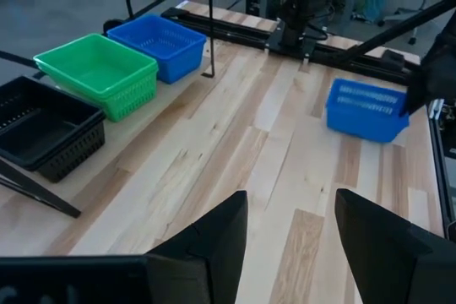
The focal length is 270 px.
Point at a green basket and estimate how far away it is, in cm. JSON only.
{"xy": [99, 68], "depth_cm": 51.0}
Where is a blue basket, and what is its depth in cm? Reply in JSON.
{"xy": [151, 34], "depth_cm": 58.0}
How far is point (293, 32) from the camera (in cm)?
69.1
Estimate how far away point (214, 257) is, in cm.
6.1
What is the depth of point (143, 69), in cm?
42.8
